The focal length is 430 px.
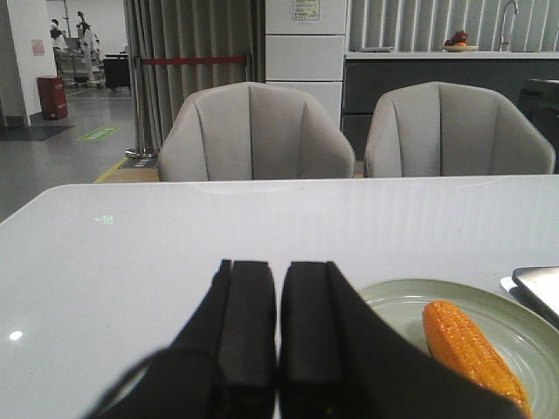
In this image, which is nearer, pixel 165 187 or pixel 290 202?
pixel 290 202

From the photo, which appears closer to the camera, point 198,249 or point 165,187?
point 198,249

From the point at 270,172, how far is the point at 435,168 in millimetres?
466

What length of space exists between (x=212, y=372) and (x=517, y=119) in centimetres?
125.3

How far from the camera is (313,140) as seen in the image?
1115mm

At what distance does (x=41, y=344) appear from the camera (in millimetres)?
408

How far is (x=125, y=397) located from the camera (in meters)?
0.064

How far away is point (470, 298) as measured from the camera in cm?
43.9

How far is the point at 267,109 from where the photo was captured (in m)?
1.154

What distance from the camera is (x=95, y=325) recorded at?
1.429 ft

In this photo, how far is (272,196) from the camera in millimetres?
799

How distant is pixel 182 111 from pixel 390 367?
1103 mm

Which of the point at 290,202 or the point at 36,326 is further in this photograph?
the point at 290,202

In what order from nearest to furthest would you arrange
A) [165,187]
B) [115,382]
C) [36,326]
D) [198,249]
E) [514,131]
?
[115,382], [36,326], [198,249], [165,187], [514,131]

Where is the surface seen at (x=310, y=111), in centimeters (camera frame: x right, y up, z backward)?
(8.0, 20.9, -113.6)

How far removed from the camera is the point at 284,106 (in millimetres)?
1147

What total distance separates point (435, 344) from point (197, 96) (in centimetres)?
92.5

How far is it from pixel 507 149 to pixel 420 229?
644mm

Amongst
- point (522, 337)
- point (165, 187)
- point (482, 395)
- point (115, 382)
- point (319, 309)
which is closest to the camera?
point (482, 395)

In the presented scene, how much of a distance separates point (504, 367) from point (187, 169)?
860mm

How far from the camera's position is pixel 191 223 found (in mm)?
682

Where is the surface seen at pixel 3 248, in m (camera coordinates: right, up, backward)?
(-0.386, -0.081, -0.603)

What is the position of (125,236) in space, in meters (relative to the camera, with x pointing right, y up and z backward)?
(-0.228, -0.069, -0.634)
